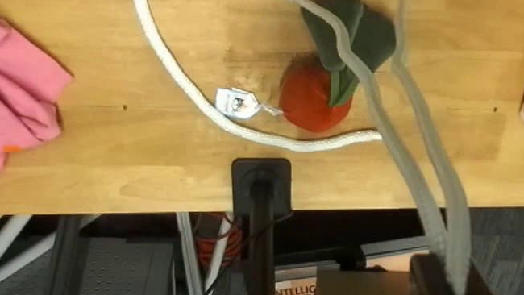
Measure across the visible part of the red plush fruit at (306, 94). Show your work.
Physical size ~ 7.8 cm
Edges: (288, 73), (334, 126)
Size in the image = sqrt((334 - 288)**2 + (126 - 73)**2) = 70 px
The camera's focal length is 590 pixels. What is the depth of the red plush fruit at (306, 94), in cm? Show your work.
Distance = focal length * physical size / size in the image = 590 * 7.8 / 70 = 65.7 cm
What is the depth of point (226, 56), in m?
0.676
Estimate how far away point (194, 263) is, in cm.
187.7
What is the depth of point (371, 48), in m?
0.626
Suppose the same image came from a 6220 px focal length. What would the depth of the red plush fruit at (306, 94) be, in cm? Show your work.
Distance = focal length * physical size / size in the image = 6220 * 7.8 / 70 = 693.1 cm
